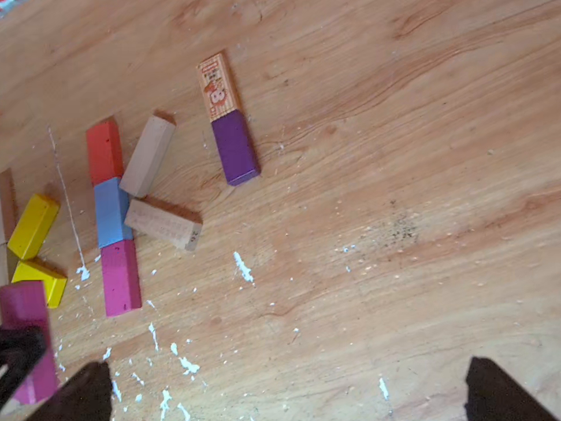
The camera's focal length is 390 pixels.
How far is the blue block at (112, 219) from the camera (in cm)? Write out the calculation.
Real size ≈ 6.0 cm
Edge pixels: (109, 179), (115, 242)
Apparent size = √((115 − 109)² + (242 − 179)²) = 63 px
Distance = focal length × real size / apparent size = 390 × 6.0 / 63 = 37.1 cm
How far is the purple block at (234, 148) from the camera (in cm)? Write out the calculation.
Real size ≈ 6.4 cm
Edge pixels: (225, 114), (244, 181)
Apparent size = √((244 − 225)² + (181 − 114)²) = 70 px
Distance = focal length × real size / apparent size = 390 × 6.4 / 70 = 35.7 cm
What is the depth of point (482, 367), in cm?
9.0
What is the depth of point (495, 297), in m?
0.277
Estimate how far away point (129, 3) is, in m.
0.463
